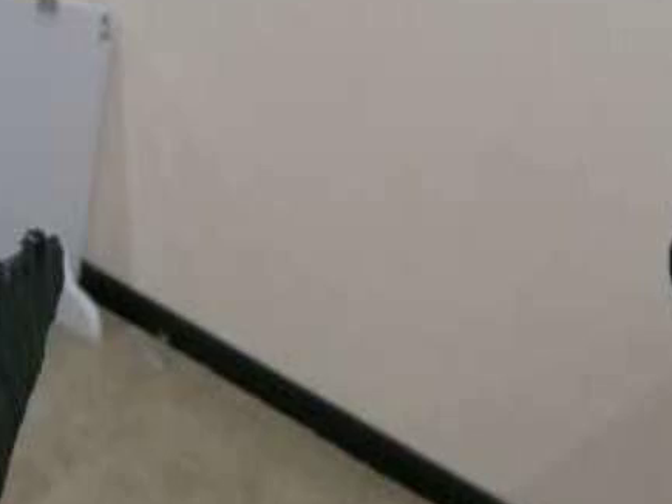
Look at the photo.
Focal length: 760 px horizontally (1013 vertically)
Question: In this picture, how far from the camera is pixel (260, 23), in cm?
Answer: 121.6 centimetres

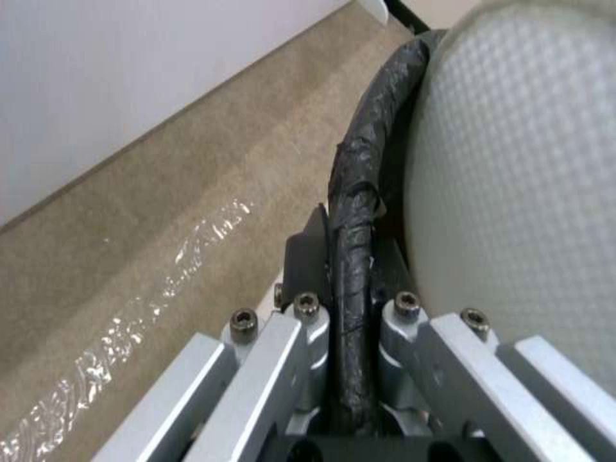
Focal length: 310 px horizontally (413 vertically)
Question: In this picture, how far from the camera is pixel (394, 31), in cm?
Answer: 122.4 centimetres

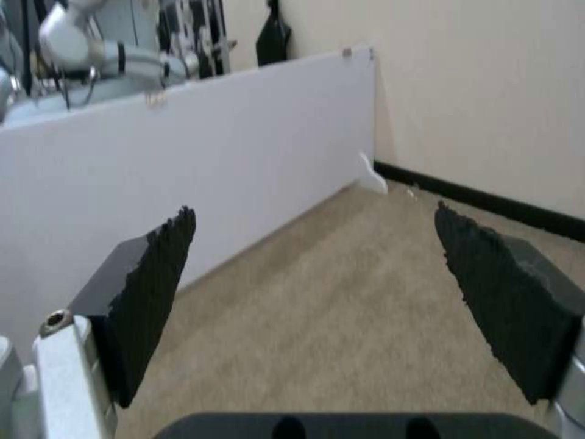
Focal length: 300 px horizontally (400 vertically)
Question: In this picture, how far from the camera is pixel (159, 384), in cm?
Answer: 63.2 centimetres

